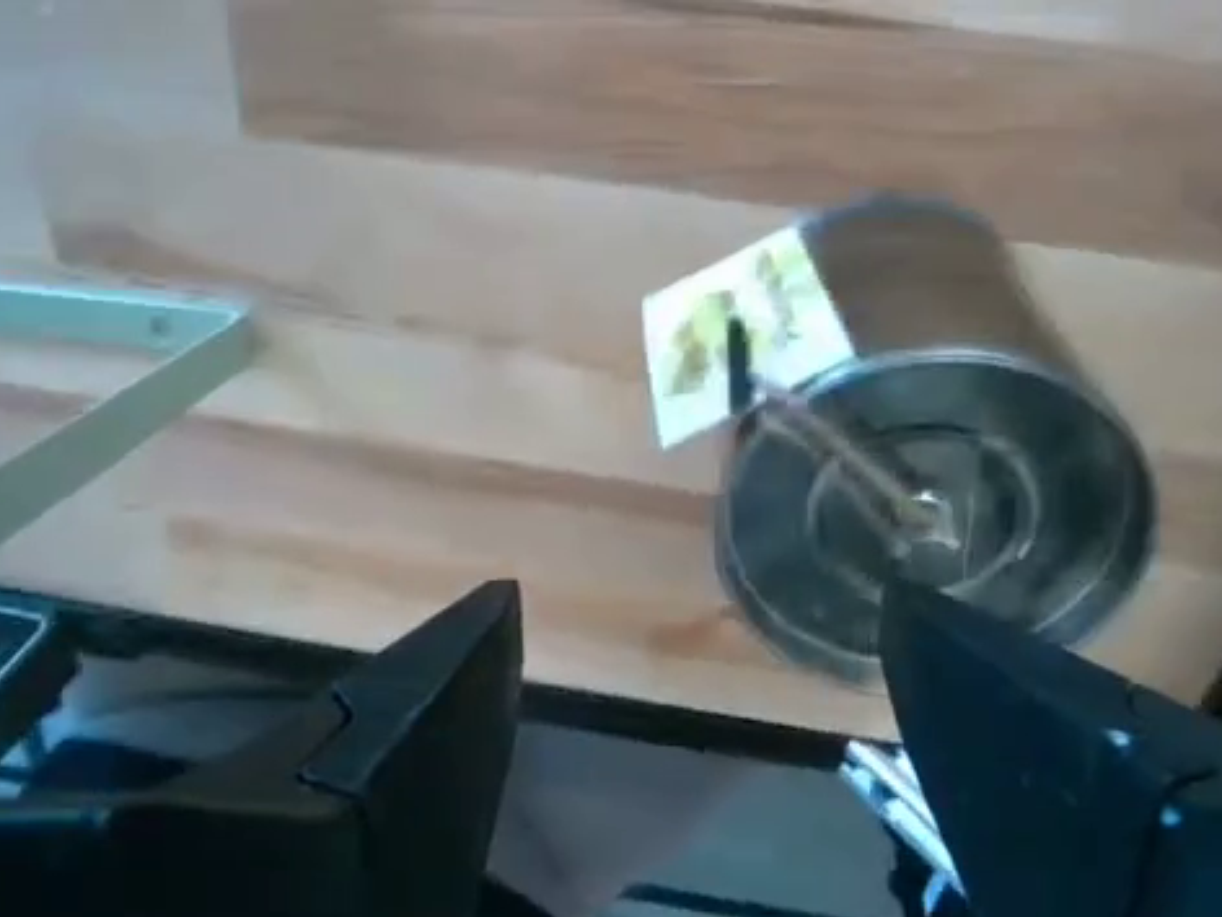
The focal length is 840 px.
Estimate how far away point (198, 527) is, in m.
0.301
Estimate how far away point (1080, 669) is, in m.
0.078
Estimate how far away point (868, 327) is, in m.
0.146
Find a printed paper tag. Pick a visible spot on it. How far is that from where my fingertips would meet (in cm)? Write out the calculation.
Where the fingertips would meet: pixel (717, 608), depth ≈ 10.9 cm
Printed paper tag: pixel (762, 286), depth ≈ 16.7 cm
Ahead = object depth − fingertip depth = 16.7 − 10.9 = 5.8 cm
Right of the fingertips ≈ 1.5 cm
Down from the fingertips ≈ -5.4 cm
Total distance = √(ahead² + right² + down²) = √(5.8² + 1.5² + (-5.4)²) = 8.1 cm
